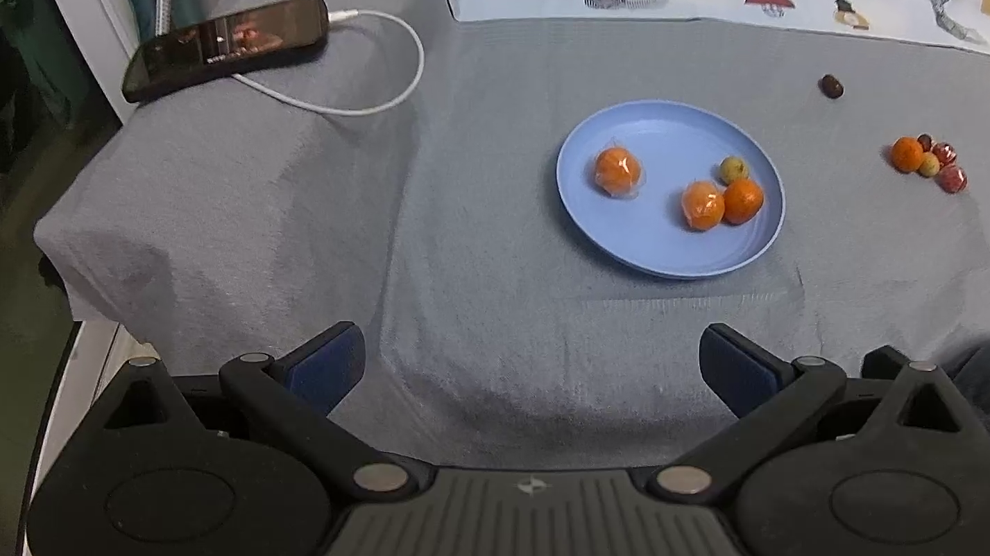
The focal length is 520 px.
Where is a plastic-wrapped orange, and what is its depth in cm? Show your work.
Pixel: (618, 170)
Opposite edges: (597, 156), (636, 186)
Apparent span = sqrt((636 - 597)^2 + (186 - 156)^2) = 49 px
True span ≈ 4.1 cm
Depth = focal length * true span / apparent span = 520 * 4.1 / 49 = 43.5 cm
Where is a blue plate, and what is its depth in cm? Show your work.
Pixel: (680, 142)
Opposite edges: (560, 153), (780, 226)
Apparent span = sqrt((780 - 560)^2 + (226 - 153)^2) = 232 px
True span ≈ 19.7 cm
Depth = focal length * true span / apparent span = 520 * 19.7 / 232 = 44.2 cm
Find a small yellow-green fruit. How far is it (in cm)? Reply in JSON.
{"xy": [733, 167], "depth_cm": 43.0}
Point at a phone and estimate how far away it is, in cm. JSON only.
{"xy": [286, 32], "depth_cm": 31.9}
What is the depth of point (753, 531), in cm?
4.7
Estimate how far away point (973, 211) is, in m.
0.407
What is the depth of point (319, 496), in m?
0.053
